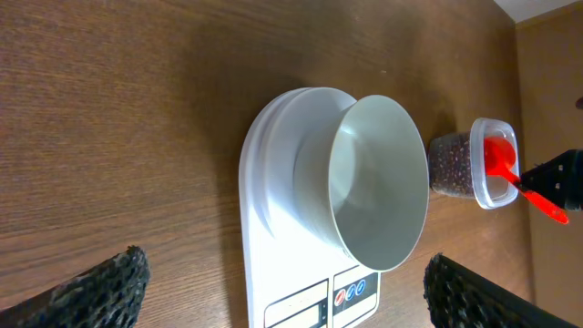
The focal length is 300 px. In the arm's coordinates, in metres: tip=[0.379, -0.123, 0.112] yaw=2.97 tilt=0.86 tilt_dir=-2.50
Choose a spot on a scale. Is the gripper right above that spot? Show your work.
Scale: pixel (311, 288)
Spot straight below the gripper: (171, 234)
Error right in the image ≈ 0.108 m
Error up in the image ≈ -0.047 m
Image right, in the arm's axes = (cos(yaw), sin(yaw)) = (cos(2.97), sin(2.97)) = (-0.985, 0.171)
Image up, in the arm's axes = (-sin(yaw), cos(yaw)) = (-0.171, -0.985)
Move = error right × image right + error up × image up = 0.108 × (-0.985, 0.171) + (-0.047) × (-0.171, -0.985) = (-0.098, 0.065) m
New position = tip + move = (0.379, -0.123) + (-0.098, 0.065) = (0.281, -0.058) m
Length of the move = √((-0.098)² + 0.065²) = 0.118 m
Lined up (within 0.02 m)? 0.118 ≥ 0.02, so no
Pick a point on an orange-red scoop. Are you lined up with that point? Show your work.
Orange-red scoop: pixel (498, 149)
Spot straight below the gripper: (171, 234)
Error right in the image ≈ 0.391 m
Error up in the image ≈ 0.092 m
Image right, in the arm's axes = (cos(yaw), sin(yaw)) = (cos(2.97), sin(2.97)) = (-0.985, 0.171)
Image up, in the arm's axes = (-sin(yaw), cos(yaw)) = (-0.171, -0.985)
Move = error right × image right + error up × image up = 0.391 × (-0.985, 0.171) + 0.092 × (-0.171, -0.985) = (-0.401, -0.024) m
New position = tip + move = (0.379, -0.123) + (-0.401, -0.024) = (-0.022, -0.147) m
Length of the move = √((-0.401)² + (-0.024)²) = 0.402 m
Lined up (within 0.02 m)? 0.402 ≥ 0.02, so no
